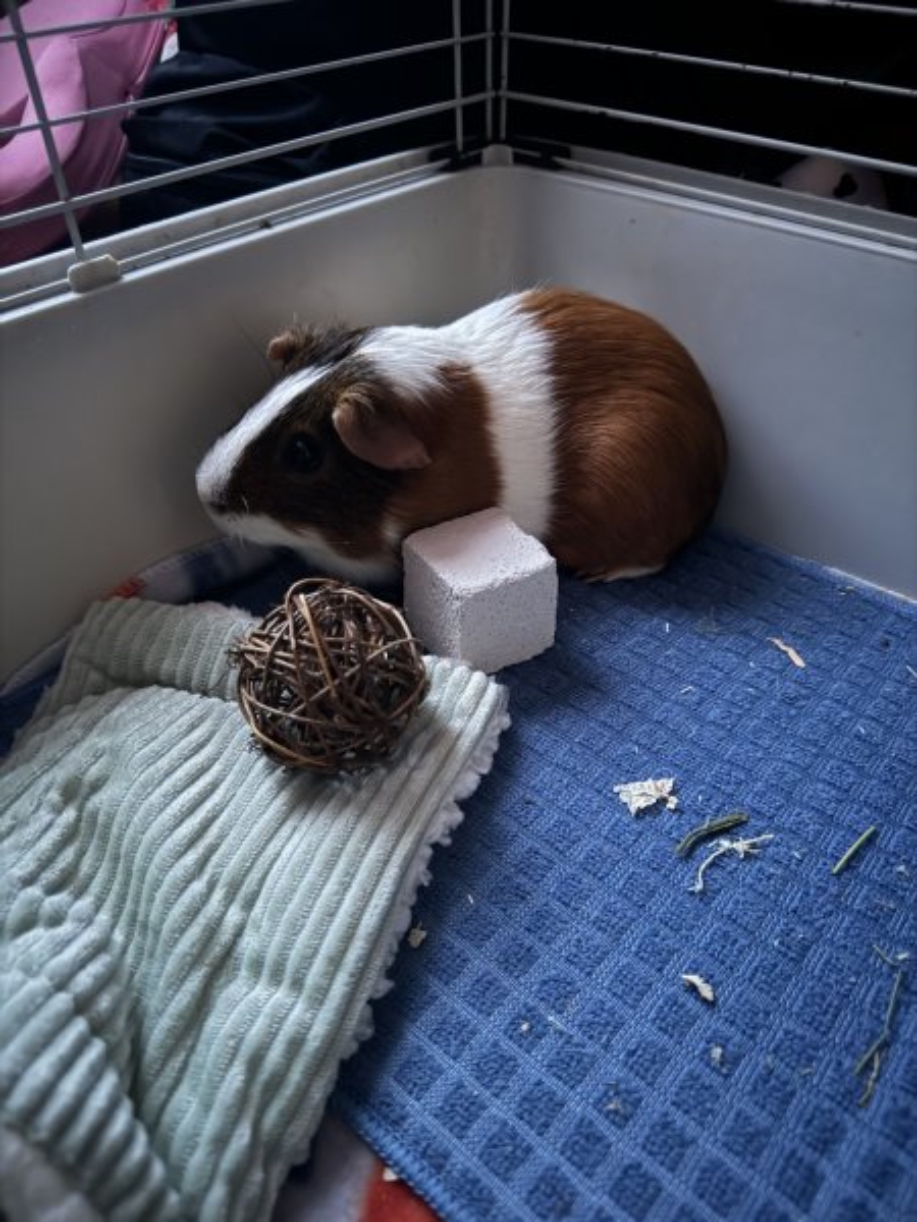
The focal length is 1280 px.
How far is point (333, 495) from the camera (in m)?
0.495
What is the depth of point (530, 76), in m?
0.583
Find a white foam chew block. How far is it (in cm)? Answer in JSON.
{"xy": [479, 591], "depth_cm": 47.3}
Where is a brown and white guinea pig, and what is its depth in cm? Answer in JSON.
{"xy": [475, 436], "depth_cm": 50.4}
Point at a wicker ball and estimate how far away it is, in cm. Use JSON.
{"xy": [329, 679], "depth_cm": 41.8}
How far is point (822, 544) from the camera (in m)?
0.548
